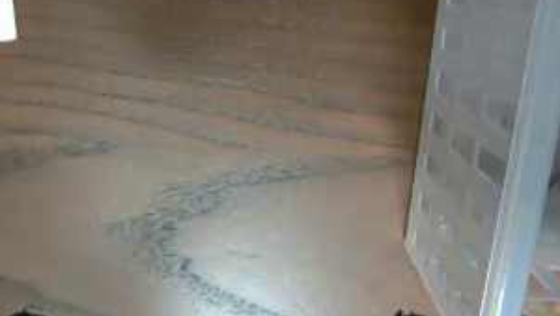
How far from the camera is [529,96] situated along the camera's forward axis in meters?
0.129

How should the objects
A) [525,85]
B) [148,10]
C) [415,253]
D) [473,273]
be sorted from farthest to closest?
[415,253] > [148,10] > [473,273] > [525,85]

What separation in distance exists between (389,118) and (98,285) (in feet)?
0.393

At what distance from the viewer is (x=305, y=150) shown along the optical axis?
21.3 centimetres

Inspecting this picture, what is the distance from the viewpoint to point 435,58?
0.665 feet

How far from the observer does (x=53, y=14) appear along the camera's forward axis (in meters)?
0.189

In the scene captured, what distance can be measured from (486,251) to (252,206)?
0.092 m

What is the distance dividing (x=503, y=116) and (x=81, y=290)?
0.509ft

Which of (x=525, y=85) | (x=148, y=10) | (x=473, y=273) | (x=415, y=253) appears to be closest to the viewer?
(x=525, y=85)

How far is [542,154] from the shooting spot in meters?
0.130

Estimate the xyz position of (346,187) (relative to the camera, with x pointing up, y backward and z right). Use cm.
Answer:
(-1.0, -21.9, 2.3)

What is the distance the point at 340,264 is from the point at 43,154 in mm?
113

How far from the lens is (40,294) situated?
0.216 meters

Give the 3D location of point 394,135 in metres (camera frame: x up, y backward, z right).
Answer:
(0.008, -0.215, 0.039)

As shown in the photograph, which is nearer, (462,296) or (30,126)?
(462,296)

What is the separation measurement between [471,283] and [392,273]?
8.1 cm

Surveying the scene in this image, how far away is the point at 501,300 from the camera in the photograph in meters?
0.137

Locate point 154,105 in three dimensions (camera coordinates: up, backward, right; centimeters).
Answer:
(1.8, -20.1, -4.3)

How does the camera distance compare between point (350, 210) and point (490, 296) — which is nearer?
point (490, 296)

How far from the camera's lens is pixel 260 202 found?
21.6 cm

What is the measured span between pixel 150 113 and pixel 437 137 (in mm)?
94

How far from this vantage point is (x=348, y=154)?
215 mm

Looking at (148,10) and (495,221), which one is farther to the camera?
(148,10)
